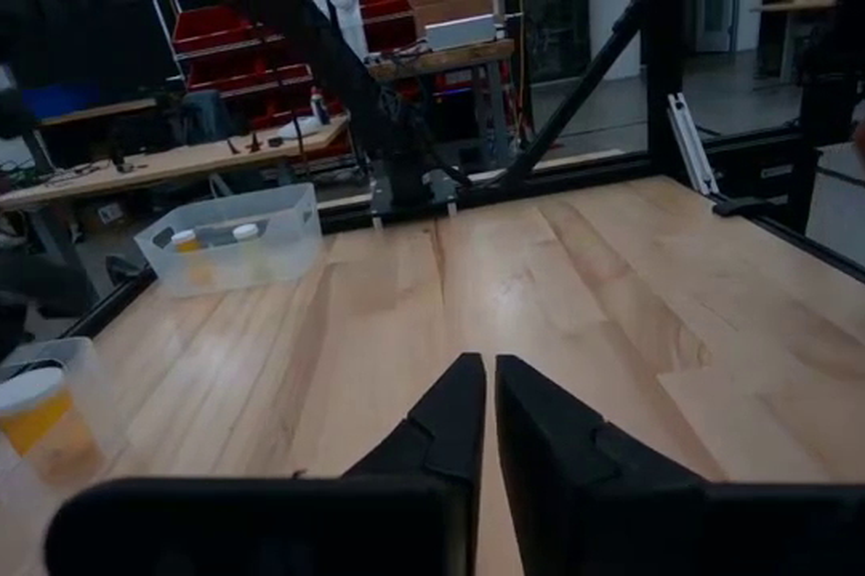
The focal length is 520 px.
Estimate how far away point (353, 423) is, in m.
0.359
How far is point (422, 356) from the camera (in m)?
0.422
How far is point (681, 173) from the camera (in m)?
0.708
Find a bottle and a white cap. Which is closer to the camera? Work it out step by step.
Bottle: at (247, 232), depth ≈ 59.4 cm
White cap: at (34, 386), depth ≈ 32.7 cm
Comparison: 32.7 < 59.4
Answer: white cap
